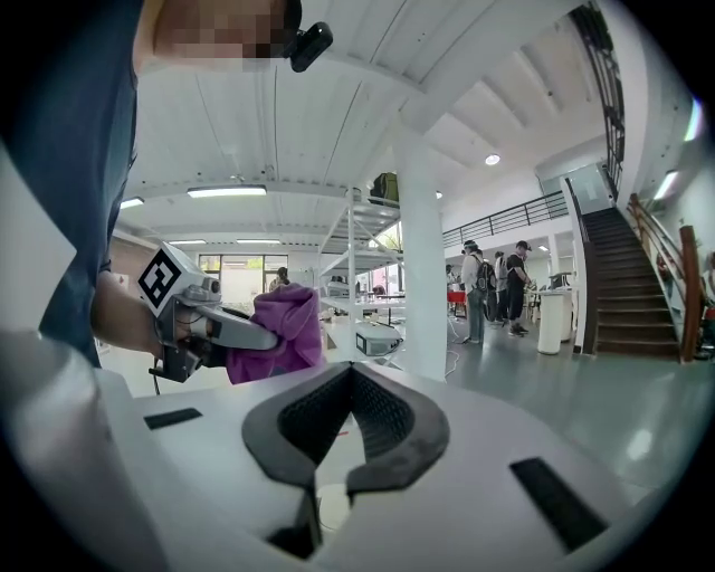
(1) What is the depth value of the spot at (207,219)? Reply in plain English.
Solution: The distance from the camera to the spot at (207,219) is 317 centimeters.
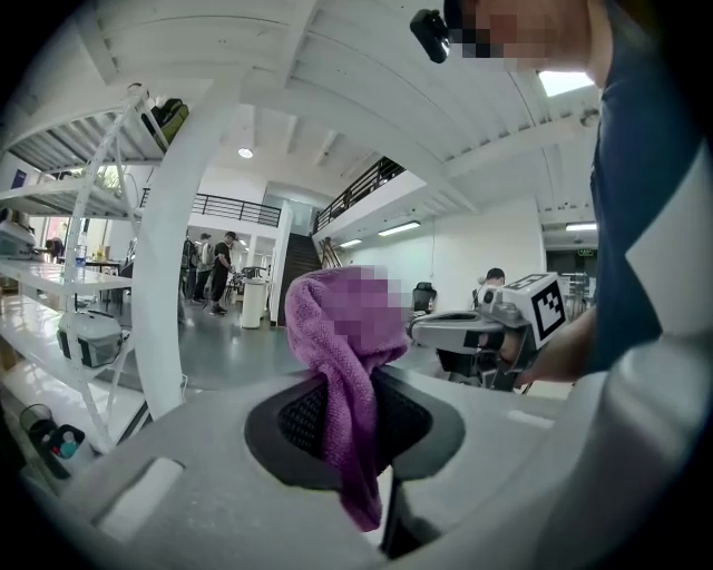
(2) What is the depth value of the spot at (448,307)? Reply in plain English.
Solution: The distance from the camera to the spot at (448,307) is 289 centimeters.
